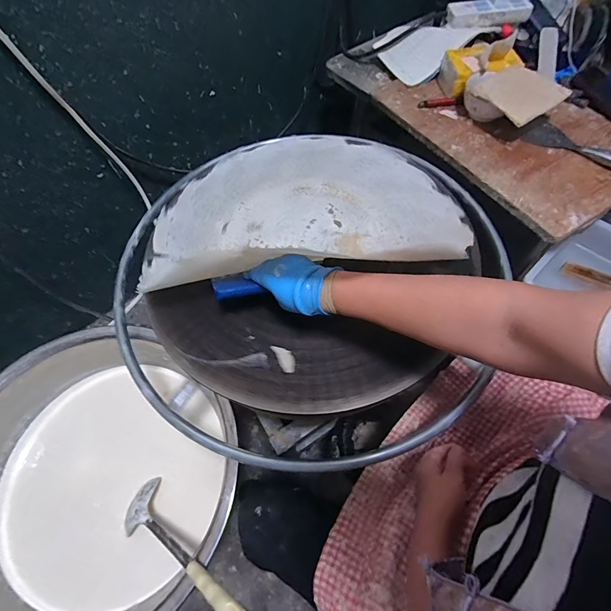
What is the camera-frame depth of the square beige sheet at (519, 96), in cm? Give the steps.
Edge pixels: (467, 87), (571, 93)
True size parallel to the image plane ≈ 22.3 cm
Size in the image = √((571 − 467)² + (93 − 87)²) = 104 px
Focal length ≈ 350 px
Distance from the camera = focal length × true size / size in the image = 350 × 22.3 / 104 = 75.0 cm
